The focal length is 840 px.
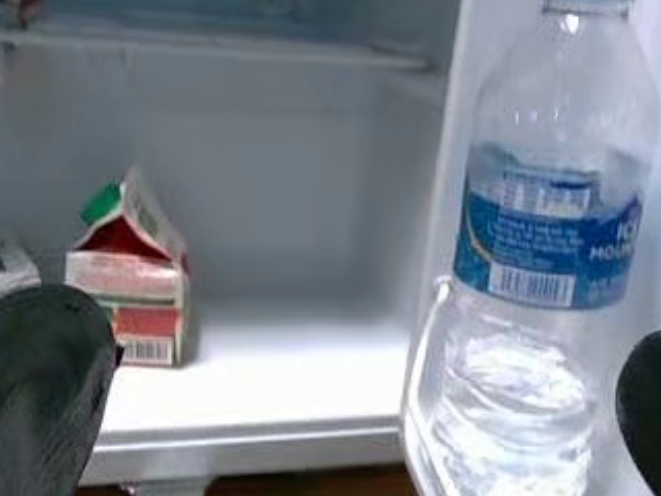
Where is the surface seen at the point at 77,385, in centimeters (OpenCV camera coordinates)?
(-2.7, 1.5, 8.8)

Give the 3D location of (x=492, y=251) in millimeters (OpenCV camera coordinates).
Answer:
(57, 1, 297)

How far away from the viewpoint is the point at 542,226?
0.285 meters

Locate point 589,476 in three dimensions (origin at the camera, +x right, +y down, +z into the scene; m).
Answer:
(0.100, 0.088, 0.323)

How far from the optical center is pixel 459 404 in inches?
13.61

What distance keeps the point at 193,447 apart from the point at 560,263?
0.799 ft

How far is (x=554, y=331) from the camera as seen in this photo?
300 mm

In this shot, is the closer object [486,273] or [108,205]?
[486,273]

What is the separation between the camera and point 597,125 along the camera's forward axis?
28.0 cm

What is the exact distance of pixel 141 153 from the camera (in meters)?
0.549

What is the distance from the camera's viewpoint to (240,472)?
461mm

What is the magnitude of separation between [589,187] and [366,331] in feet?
1.014

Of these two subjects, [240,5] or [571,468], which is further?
[240,5]

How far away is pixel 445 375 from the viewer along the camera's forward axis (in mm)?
347

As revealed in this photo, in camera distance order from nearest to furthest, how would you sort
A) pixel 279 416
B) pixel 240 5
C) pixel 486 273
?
pixel 486 273 < pixel 279 416 < pixel 240 5

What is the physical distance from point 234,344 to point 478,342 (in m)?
0.247

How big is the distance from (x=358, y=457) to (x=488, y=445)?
0.154 m

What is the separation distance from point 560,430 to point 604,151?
106mm

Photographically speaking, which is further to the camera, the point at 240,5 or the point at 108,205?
the point at 240,5

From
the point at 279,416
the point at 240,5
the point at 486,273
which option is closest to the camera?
the point at 486,273

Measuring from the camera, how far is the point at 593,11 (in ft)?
0.915

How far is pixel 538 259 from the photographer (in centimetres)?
28.8

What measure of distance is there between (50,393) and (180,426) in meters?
0.379
